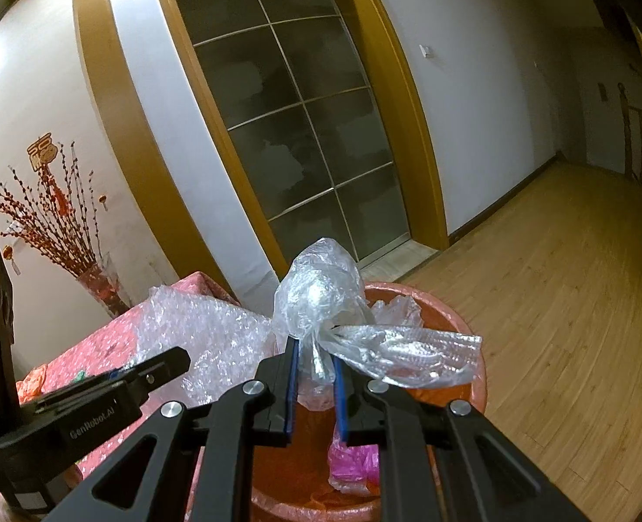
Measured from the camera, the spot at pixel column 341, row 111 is 131.0cm away.
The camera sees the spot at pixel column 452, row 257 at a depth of 149.4cm.
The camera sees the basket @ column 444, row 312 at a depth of 25.0cm.
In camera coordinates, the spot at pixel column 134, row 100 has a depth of 65.8cm.
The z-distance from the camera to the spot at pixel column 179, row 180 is 85.3cm.
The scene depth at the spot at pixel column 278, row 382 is 8.1cm.
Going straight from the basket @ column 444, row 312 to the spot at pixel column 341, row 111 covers 137.0cm.
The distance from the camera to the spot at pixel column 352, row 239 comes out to 160.8cm.
